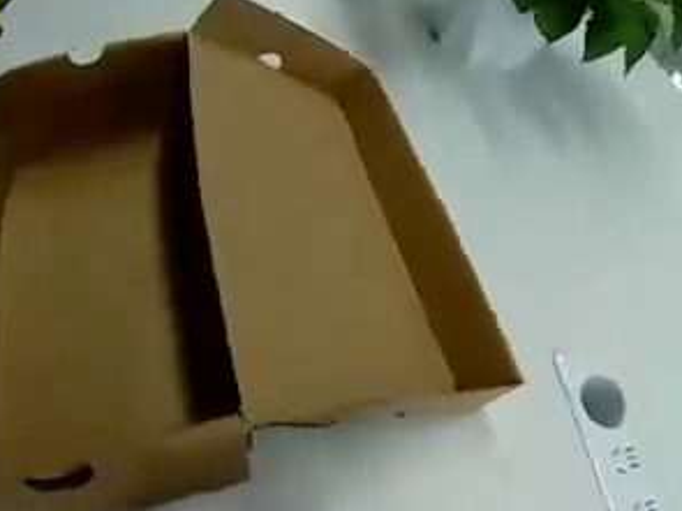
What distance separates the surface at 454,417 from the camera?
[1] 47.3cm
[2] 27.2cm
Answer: [2] 27.2cm
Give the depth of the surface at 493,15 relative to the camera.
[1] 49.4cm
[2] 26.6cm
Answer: [1] 49.4cm
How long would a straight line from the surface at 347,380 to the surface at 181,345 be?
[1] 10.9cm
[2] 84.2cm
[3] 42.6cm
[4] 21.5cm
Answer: [1] 10.9cm
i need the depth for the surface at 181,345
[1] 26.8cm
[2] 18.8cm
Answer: [1] 26.8cm
